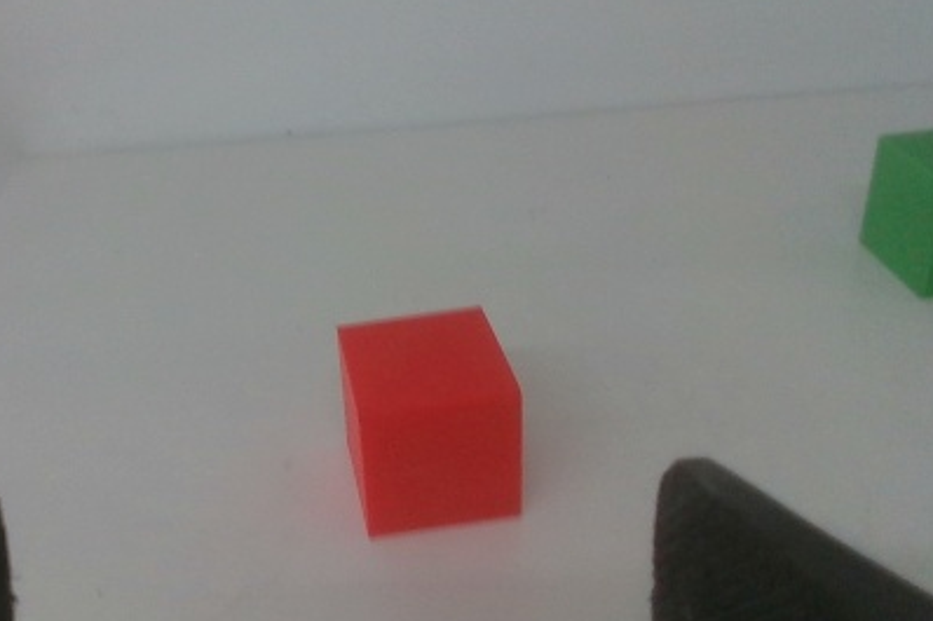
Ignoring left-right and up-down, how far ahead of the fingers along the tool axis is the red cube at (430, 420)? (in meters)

approximately 0.185 m

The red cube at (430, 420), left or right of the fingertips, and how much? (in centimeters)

3.3 cm right

